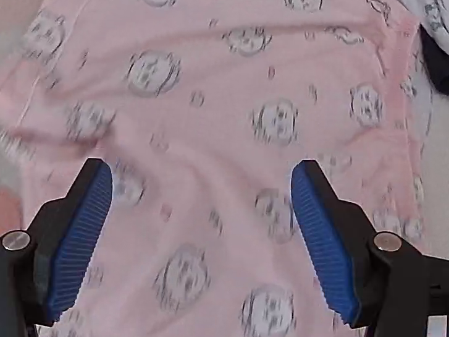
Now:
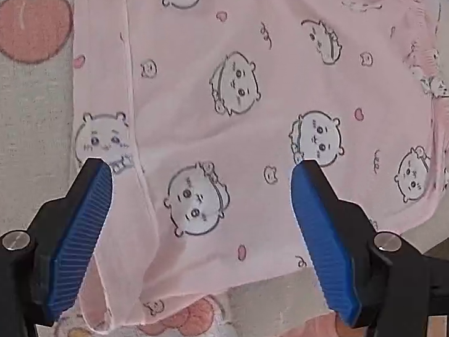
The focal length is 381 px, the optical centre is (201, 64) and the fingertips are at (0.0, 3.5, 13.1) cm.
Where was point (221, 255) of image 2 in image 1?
out of view
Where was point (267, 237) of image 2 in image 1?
out of view
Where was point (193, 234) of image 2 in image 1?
out of view
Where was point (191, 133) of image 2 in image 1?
[138, 330]
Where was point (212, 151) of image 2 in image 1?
out of view
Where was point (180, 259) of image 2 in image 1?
out of view
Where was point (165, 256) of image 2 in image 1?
out of view
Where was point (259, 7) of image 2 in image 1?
[206, 195]
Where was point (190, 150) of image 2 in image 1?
out of view
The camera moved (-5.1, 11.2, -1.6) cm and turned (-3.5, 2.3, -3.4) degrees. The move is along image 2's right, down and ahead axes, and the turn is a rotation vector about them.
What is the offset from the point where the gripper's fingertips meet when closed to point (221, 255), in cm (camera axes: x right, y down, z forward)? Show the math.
In image 1: out of view, so can't triangulate
Depth by eye ≈ 19.6 cm
Right of the camera ≈ 1.1 cm
Down from the camera ≈ 10.8 cm
Offset = (right, down, depth) − fingertips = (1.1, 10.8, 19.6) − (0.0, 3.5, 13.1) = (1.1, 7.3, 6.5) cm
If I closed now, would that point be between the fingertips? no
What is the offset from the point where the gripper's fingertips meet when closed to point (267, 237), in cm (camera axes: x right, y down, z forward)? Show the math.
In image 1: out of view, so can't triangulate
Depth by eye ≈ 21.2 cm
Right of the camera ≈ 4.0 cm
Down from the camera ≈ 10.5 cm
Offset = (right, down, depth) − fingertips = (4.0, 10.5, 21.2) − (0.0, 3.5, 13.1) = (4.0, 7.0, 8.1) cm
If I closed now, would that point be between the fingertips? no
